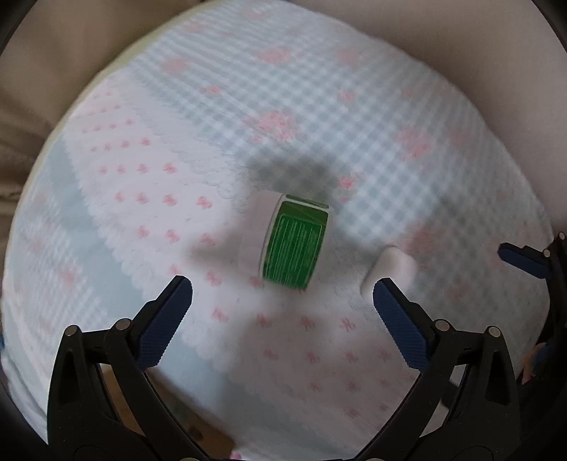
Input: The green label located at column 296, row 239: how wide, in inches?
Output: 1.3 in or so.
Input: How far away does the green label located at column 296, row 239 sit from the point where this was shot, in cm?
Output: Maybe 13.7 cm.
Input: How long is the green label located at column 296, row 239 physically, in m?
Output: 0.055 m.
